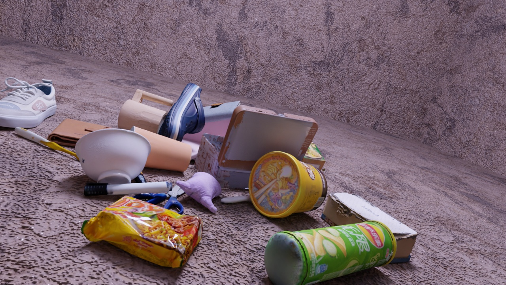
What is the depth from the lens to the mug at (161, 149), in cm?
73.5
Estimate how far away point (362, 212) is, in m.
0.64
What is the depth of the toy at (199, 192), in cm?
65.1
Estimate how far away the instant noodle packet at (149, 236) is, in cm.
46.3
